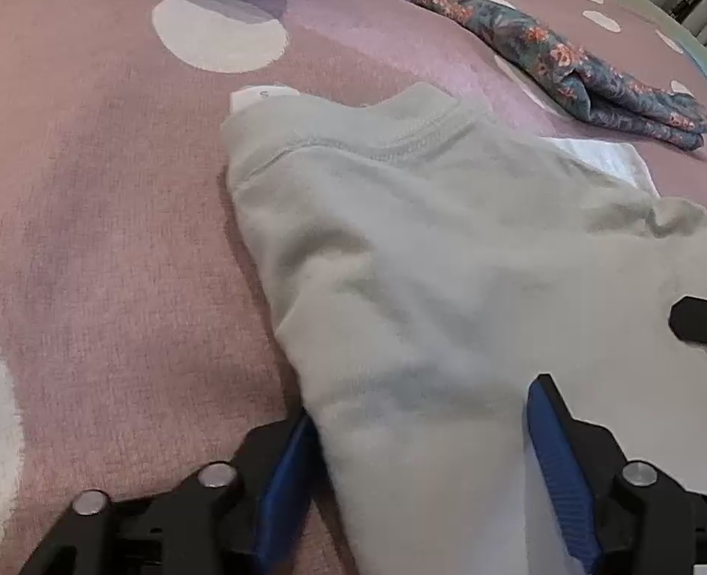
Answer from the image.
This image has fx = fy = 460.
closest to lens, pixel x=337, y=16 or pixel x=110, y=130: pixel x=110, y=130
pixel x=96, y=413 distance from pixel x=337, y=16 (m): 0.241
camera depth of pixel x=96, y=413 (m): 0.091
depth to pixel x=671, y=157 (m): 0.287
